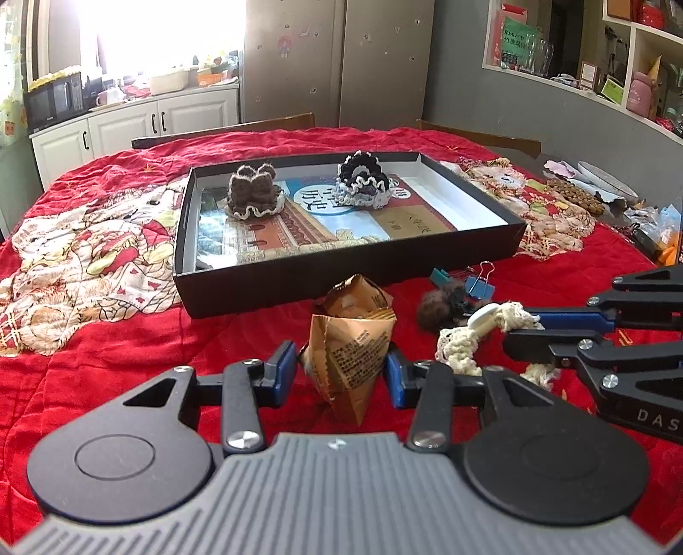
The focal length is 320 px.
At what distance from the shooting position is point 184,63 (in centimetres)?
150.6

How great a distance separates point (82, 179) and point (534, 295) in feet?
2.251

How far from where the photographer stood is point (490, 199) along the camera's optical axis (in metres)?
0.325

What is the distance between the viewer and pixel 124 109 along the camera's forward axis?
1.273 meters

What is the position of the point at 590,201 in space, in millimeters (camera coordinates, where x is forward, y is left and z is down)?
(513, -544, -150)

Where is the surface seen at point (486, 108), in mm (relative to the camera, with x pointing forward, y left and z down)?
(1157, -653, -719)

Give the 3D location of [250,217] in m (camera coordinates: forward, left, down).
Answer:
(0.317, 0.091, -0.055)

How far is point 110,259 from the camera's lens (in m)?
0.251

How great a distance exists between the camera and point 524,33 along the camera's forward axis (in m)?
0.846

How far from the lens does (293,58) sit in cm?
115.5

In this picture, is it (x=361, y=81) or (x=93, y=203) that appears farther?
(x=361, y=81)

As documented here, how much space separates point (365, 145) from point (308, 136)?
112 millimetres

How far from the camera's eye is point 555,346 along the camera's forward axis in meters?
0.129

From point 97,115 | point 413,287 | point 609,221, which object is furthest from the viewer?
point 97,115

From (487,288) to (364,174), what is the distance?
0.550 feet

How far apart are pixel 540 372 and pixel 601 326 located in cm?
4.3

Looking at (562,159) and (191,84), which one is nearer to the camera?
(562,159)

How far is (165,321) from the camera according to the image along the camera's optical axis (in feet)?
0.673

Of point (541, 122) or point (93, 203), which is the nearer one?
point (93, 203)

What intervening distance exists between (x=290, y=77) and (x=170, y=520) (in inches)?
58.66

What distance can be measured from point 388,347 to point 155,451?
0.106 meters

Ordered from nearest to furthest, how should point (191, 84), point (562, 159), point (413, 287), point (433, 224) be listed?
point (413, 287) → point (433, 224) → point (562, 159) → point (191, 84)

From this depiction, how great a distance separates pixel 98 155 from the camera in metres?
1.349
